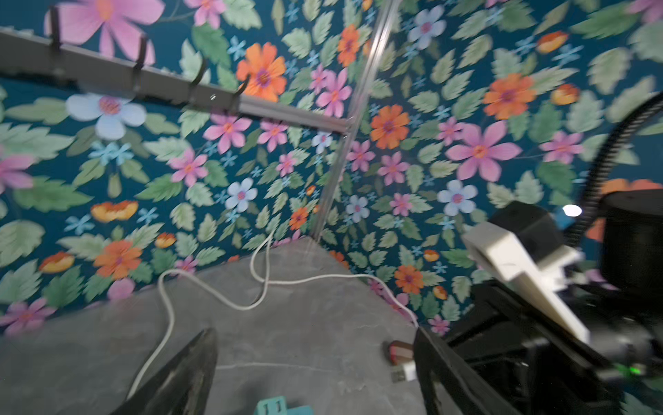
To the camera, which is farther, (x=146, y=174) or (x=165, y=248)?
(x=165, y=248)

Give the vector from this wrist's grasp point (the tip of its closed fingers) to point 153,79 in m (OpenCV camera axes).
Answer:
(-0.252, -0.234, 0.255)

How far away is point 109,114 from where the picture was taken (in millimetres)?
353

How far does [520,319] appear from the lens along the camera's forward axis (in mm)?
170

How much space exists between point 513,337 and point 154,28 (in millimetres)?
539

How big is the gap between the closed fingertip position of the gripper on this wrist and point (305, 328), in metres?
0.516

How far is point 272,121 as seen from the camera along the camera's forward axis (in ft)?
1.895

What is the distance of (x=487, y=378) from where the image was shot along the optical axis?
170mm

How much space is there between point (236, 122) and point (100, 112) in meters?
0.221

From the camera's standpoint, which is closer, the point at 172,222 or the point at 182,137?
the point at 182,137

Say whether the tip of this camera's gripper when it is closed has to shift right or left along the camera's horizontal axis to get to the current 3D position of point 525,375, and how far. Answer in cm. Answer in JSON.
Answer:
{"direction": "right", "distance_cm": 13.9}

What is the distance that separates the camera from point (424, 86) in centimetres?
64.0

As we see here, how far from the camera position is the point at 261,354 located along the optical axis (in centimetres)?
47.2

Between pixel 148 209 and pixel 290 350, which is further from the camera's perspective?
pixel 290 350

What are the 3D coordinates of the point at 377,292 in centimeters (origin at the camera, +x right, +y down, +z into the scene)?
(19.7, 26.7, 79.3)

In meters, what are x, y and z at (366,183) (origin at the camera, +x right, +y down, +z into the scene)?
(0.155, -0.080, 0.783)

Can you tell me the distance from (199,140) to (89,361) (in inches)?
15.50

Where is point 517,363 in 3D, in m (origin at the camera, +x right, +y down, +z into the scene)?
(0.135, 0.098, 0.158)

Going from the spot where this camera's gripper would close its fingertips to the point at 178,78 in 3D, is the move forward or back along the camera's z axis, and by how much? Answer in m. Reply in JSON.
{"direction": "forward", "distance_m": 0.279}

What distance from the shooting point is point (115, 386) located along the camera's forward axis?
355 millimetres

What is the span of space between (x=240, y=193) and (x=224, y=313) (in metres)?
0.270

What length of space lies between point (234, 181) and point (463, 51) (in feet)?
2.112

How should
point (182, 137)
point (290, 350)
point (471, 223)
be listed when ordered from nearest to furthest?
1. point (182, 137)
2. point (290, 350)
3. point (471, 223)

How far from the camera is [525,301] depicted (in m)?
0.176

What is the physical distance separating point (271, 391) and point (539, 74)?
81.1 centimetres

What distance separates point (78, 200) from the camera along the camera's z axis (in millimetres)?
371

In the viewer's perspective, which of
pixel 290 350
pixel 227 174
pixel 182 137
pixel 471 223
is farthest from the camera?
pixel 471 223
